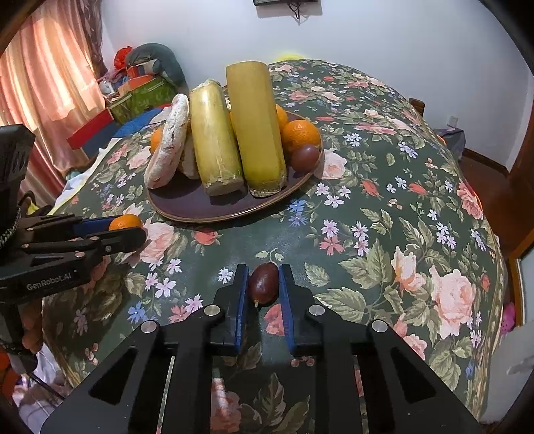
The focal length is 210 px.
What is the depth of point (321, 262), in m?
0.128
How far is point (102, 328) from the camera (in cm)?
10.6
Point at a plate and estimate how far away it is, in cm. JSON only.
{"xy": [200, 207], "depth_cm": 17.5}
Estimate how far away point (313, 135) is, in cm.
16.3
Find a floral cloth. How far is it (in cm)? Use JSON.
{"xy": [400, 217], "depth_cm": 14.4}
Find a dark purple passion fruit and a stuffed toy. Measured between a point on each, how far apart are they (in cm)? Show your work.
Dark purple passion fruit: at (264, 284), depth: about 10.9 cm
Stuffed toy: at (162, 56), depth: about 105.7 cm
Offset in the image plane: about 148.8 cm
Depth offset = 105.7 - 10.9 = 94.8 cm
Total distance = sqrt(offset in the image plane^2 + depth offset^2) = sqrt(148.8^2 + 94.8^2) = 176.4 cm
